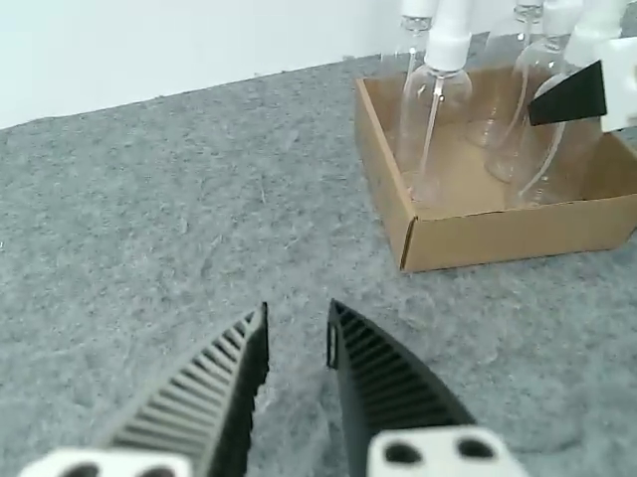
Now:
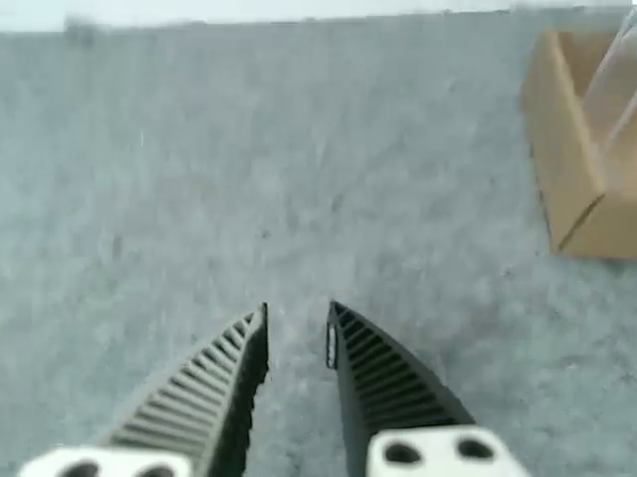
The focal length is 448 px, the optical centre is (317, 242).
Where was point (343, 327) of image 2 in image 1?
on the gripper
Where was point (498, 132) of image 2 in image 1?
[341, 176]
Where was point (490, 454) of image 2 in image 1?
on the gripper
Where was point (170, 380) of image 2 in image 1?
on the gripper
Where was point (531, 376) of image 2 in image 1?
hidden
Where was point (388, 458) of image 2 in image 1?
on the gripper
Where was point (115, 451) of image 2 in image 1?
on the gripper
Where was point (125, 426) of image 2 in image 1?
on the gripper
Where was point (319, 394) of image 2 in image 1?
hidden
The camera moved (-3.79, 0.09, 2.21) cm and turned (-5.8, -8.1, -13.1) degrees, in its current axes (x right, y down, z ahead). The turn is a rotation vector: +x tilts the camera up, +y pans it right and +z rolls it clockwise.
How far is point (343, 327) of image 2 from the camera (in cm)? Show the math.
In image 1: it moves with the camera, so can't triangulate
Depth by eye ~ 12.3 cm
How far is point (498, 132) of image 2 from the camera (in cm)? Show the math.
In image 1: (341, 176)
Lens distortion: small
Without the rotation = (341, 176) rotated by (5.8, 8.1, 13.1) degrees = (426, 142)
Parallax in x = 426 - 498 = -72 px
Pixels from centre = 426 - 317 = 109 px
Depth = (focal length * move right - pixels from centre * move ahead) / parallax = (448 * (-3.79) - 109 * 2.21) / (-72) = (-1697.92 - 240.89) / (-72) = -1938.81 / (-72) = 26.9 cm
